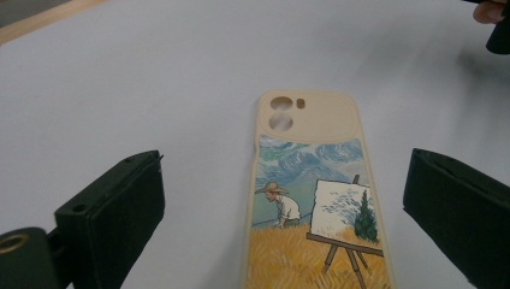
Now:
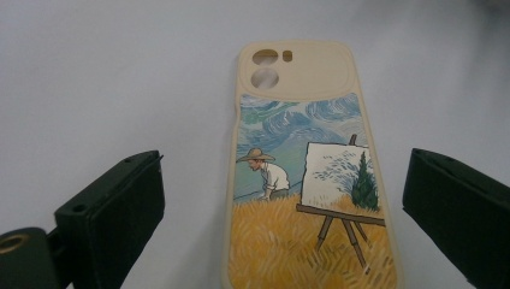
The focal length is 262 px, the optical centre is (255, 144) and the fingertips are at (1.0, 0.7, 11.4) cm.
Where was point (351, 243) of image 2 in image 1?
[354, 270]
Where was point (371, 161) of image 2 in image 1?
[371, 199]
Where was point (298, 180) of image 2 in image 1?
[308, 212]
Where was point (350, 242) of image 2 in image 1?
[353, 269]
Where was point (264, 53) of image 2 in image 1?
[280, 100]
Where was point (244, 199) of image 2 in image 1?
[261, 225]
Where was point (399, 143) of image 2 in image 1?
[397, 185]
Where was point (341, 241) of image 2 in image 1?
[344, 267]
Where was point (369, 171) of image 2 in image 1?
[370, 207]
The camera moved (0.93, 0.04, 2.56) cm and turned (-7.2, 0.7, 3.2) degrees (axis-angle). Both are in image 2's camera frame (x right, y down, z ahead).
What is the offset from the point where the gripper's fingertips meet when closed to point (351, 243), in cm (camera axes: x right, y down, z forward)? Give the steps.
Same point in image 1: (354, 270)
Lens distortion: small
With the camera's turn undone = (354, 270) rotated by (7.2, -0.7, -3.2) degrees = (351, 226)
Disparity in y = 226 − 243 = -17 px
Pixels from centre = 226 − 144 = 82 px
Depth = (focal length × move down − pixels from centre × move ahead) / disparity = (262 × 0.04 − 82 × 2.56) / (-17) = (10.48 − 209.92) / (-17) = -199.44 / (-17) = 11.7 cm
Right of the camera = (x − centre x) × depth / focal length = (351 − 255) × 11.7 / 262 = 4.3 cm
Down from the camera = (y − centre y) × depth / focal length = (243 − 144) × 11.7 / 262 = 4.4 cm
Offset = (right, down, depth) − fingertips = (4.3, 4.4, 11.7) − (1.0, 0.7, 11.4) = (3.3, 3.7, 0.3) cm
Between the fingers? no
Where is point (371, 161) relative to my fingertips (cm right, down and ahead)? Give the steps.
Same point in image 1: (371, 199)
Lens distortion: small
With the camera's turn undone = (371, 199) rotated by (7.2, -0.7, -3.2) degrees = (367, 159)
Disparity in x = 367 − 371 = -4 px, too small to triangulate
Estimated depth ≈ 13.9 cm
Right of the camera = (x − centre x) × depth / focal length = (371 − 255) × 13.9 / 262 = 6.2 cm
Down from the camera = (y − centre y) × depth / focal length = (161 − 144) × 13.9 / 262 = 0.9 cm
Offset = (right, down, depth) − fingertips = (6.2, 0.9, 13.9) − (1.0, 0.7, 11.4) = (5.2, 0.2, 2.5) cm
Between the fingers? no
